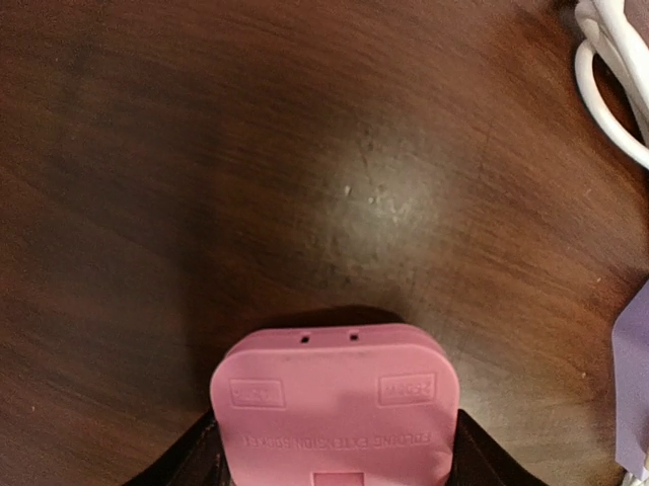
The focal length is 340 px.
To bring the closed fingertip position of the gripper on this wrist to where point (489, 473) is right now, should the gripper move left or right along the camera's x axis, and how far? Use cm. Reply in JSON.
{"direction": "right", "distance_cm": 3.5}

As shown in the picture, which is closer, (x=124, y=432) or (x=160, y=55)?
(x=160, y=55)

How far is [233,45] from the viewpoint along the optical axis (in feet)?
0.261

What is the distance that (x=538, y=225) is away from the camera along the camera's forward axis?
10.6 centimetres

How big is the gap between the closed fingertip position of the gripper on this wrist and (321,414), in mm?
21

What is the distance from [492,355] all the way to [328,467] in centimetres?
7.2

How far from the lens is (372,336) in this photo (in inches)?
3.26

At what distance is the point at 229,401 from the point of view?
0.079 metres

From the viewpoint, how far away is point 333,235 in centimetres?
9.5

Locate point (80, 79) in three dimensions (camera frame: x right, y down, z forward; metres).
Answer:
(-0.075, -0.051, 0.073)

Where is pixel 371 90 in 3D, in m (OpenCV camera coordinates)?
(0.011, -0.046, 0.088)

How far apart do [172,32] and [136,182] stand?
0.044 metres

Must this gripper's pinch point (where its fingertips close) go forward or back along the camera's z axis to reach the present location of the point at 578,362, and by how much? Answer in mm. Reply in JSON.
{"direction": "forward", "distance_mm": 32}

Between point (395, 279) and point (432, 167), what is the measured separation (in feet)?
0.115

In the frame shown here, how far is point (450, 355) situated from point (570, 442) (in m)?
0.121

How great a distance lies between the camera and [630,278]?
12.3 cm

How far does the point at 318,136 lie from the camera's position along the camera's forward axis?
0.089 m

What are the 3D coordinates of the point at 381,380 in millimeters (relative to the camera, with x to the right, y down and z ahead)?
(11, 30, 76)

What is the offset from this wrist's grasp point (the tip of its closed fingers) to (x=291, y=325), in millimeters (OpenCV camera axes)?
(-13, -32, 5)

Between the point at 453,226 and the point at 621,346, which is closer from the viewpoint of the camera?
the point at 453,226

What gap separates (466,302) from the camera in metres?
0.107

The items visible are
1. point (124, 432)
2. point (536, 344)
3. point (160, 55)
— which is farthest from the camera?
point (536, 344)

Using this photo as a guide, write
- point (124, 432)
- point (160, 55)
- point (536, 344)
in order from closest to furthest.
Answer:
1. point (160, 55)
2. point (124, 432)
3. point (536, 344)

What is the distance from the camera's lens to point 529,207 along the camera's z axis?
10.4 centimetres

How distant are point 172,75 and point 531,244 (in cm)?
12.6

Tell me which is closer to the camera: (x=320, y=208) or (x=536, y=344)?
(x=320, y=208)

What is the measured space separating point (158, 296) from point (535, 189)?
12.6 centimetres
